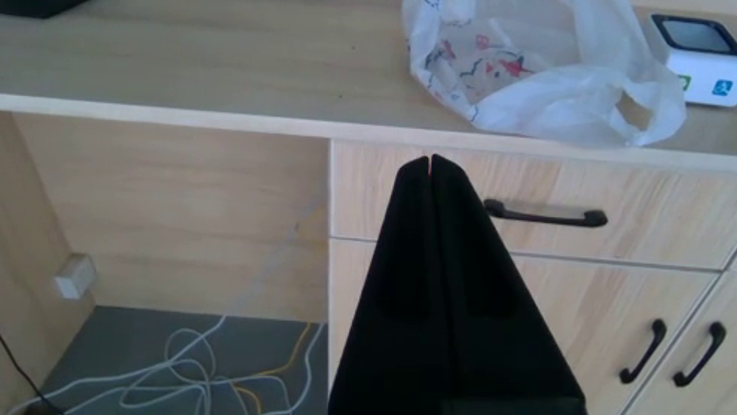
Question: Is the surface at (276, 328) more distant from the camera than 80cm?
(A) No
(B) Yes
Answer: B

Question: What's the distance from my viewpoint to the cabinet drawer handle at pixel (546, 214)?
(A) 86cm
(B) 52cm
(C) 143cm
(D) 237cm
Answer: B

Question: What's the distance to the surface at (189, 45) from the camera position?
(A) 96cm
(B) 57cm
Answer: B

